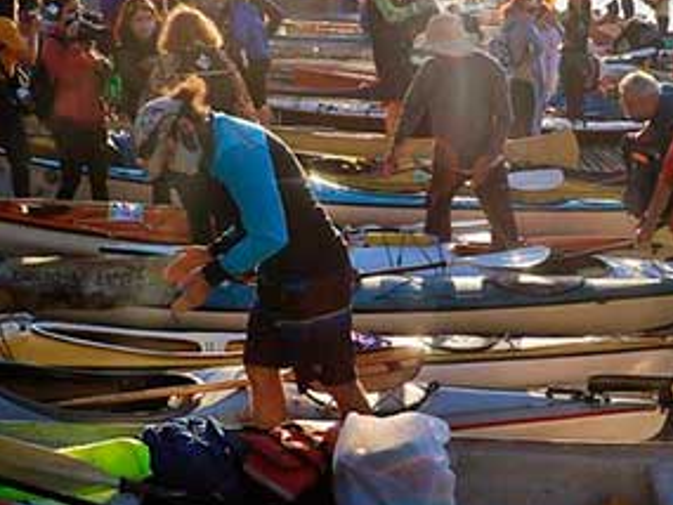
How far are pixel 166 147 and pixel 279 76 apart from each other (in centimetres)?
1238

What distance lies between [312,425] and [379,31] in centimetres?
864

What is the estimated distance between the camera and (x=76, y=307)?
709 cm

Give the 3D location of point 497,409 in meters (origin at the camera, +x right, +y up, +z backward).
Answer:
(0.70, -0.69, -5.46)

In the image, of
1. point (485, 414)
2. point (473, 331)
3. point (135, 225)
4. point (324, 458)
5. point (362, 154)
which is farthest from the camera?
point (362, 154)

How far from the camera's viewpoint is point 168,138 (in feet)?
14.2

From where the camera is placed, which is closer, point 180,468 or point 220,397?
point 180,468

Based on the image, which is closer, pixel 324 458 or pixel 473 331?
pixel 324 458

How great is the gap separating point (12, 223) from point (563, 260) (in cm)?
346

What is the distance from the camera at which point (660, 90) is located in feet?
22.9

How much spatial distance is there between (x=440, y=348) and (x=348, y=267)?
65.4 inches

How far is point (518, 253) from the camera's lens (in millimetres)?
7651

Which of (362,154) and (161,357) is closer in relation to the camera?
(161,357)

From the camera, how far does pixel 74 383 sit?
19.6ft

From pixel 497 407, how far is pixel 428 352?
0.71m

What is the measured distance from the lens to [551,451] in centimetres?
481

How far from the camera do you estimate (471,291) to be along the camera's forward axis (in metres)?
6.96

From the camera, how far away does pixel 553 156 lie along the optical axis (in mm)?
11429

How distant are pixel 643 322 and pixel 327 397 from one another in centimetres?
216

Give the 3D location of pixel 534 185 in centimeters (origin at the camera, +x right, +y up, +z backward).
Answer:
(161, 55, -1017)

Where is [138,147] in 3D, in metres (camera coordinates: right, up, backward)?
(-0.66, 0.35, -4.40)

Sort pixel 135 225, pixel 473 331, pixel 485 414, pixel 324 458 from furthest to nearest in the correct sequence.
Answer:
pixel 135 225 > pixel 473 331 > pixel 485 414 > pixel 324 458

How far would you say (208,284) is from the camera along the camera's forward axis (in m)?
4.47
